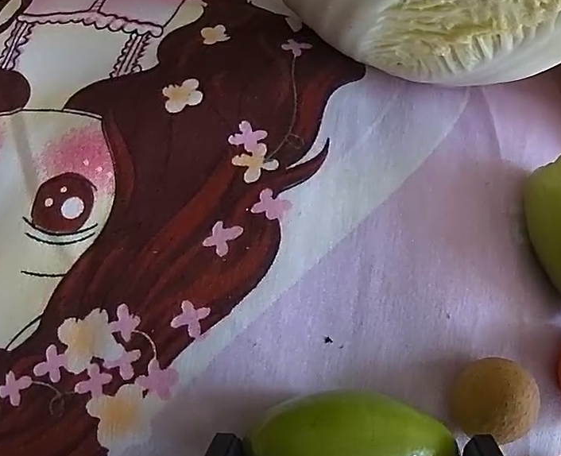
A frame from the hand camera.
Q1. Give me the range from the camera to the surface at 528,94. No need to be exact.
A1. 18 centimeters

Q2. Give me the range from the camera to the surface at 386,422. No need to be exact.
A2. 10 centimeters

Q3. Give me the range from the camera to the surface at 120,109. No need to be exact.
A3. 15 centimeters

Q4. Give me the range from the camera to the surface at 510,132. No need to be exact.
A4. 17 centimeters

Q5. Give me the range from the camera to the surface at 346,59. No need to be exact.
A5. 17 centimeters

